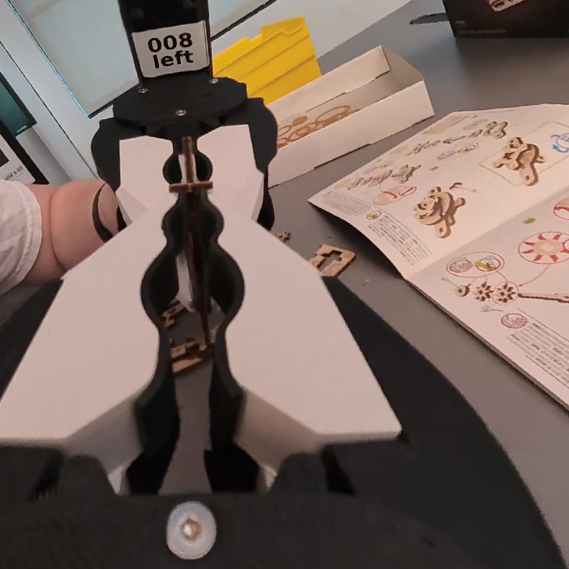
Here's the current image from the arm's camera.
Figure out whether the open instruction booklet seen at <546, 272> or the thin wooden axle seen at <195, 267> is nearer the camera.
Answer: thin wooden axle
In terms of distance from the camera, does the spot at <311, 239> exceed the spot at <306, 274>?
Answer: Yes.
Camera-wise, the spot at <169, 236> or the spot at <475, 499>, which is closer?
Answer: spot at <475, 499>
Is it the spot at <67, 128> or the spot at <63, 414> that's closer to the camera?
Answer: spot at <63, 414>
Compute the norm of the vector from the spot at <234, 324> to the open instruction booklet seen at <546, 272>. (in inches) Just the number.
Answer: 7
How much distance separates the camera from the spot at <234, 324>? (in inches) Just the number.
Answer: 3
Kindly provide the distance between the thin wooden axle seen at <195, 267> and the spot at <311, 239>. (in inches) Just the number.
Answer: 8
